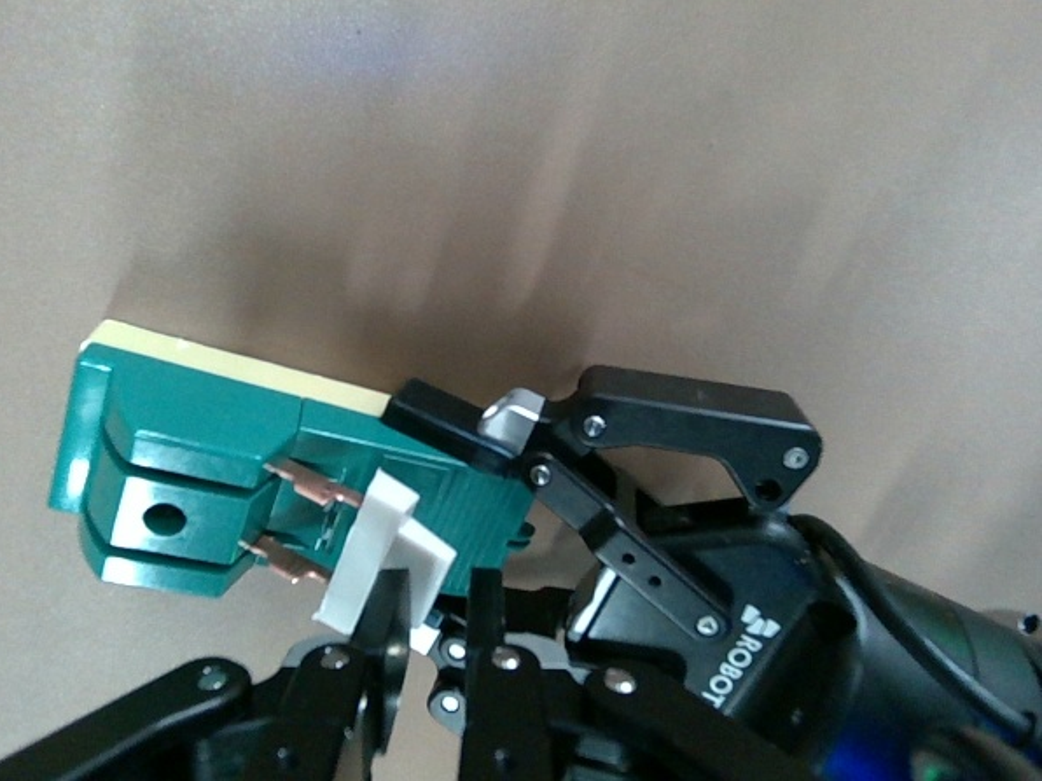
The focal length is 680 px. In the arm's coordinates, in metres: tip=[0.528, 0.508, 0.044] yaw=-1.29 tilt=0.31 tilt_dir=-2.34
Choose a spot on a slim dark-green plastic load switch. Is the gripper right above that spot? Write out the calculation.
Slim dark-green plastic load switch: at (240, 477)
Where the gripper would land: (442, 610)
Offset right in the picture ≈ -0.042 m
Offset up in the picture ≈ 0.040 m
Picture right, in the arm's axes = (cos(yaw), sin(yaw)) = (cos(-1.29), sin(-1.29)) = (0.277, -0.961)
Picture up, in the arm's axes = (-sin(yaw), cos(yaw)) = (0.961, 0.277)
Move = offset right × picture right + offset up × picture up = -0.042 × (0.277, -0.961) + 0.040 × (0.961, 0.277) = (0.027, 0.051) m
Target = tip + move = (0.528, 0.508) + (0.027, 0.051) = (0.555, 0.559) m
Distance to move = √(0.027² + 0.051²) = 0.058 m
Lined up (within 0.02 m)? 0.058 ≥ 0.02, so no
